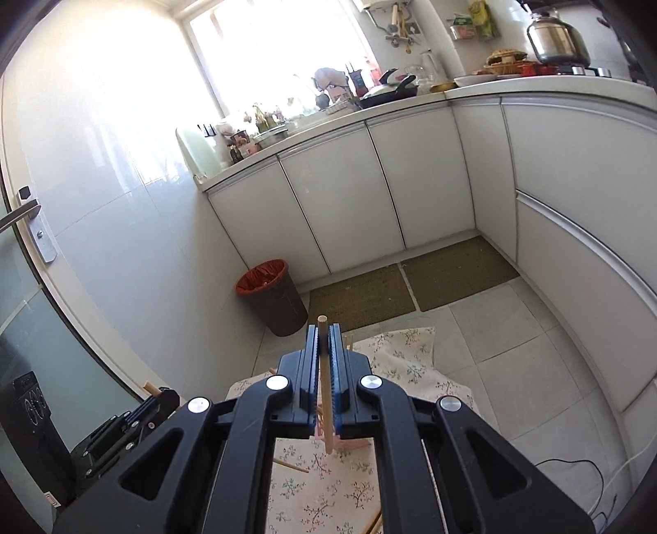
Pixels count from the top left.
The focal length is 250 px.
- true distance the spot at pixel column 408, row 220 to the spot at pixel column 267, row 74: 1.36 m
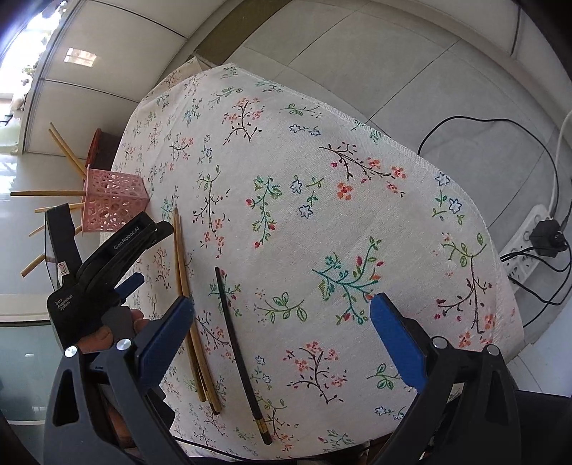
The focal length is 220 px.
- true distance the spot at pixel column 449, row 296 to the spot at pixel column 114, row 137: 1.17 m
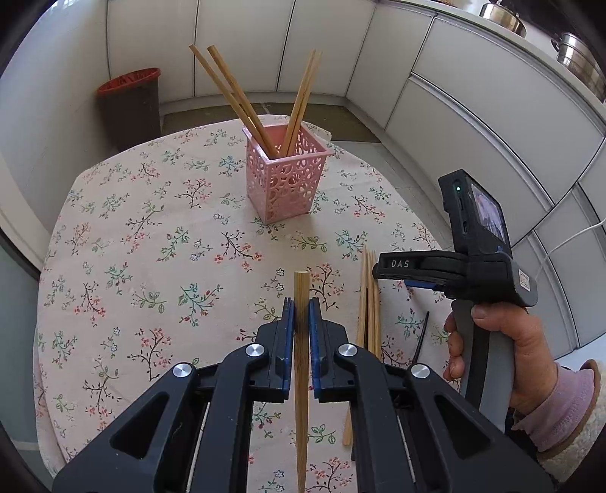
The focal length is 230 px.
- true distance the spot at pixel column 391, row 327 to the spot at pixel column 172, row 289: 0.25 m
